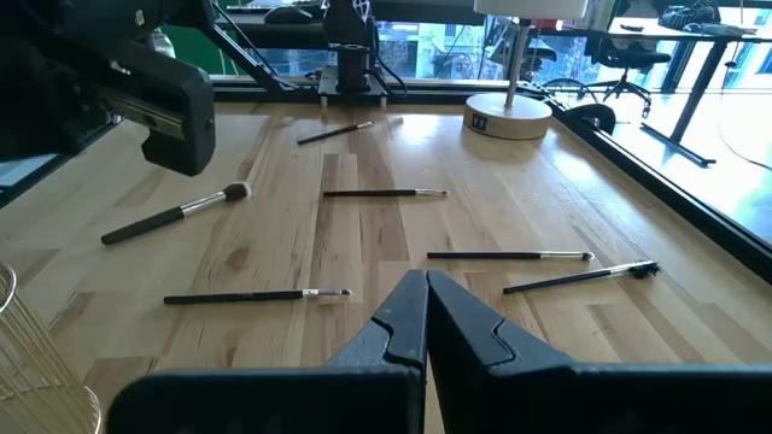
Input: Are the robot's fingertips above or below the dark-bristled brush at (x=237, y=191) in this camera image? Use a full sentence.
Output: In the camera image, the robot's fingertips are below the dark-bristled brush at (x=237, y=191).
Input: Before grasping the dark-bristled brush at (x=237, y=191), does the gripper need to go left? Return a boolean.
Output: True
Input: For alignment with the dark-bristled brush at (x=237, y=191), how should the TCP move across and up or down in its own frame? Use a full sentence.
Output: The in-plane displacement from the gripper axis to the dark-bristled brush at (x=237, y=191) amounts to 17.9 cm to the left and 6.4 cm down.
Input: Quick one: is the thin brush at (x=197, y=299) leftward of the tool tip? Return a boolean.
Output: True
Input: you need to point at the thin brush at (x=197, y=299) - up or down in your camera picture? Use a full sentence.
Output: For the jaws to point directly at the thin brush at (x=197, y=299), the camera frame direction is down.
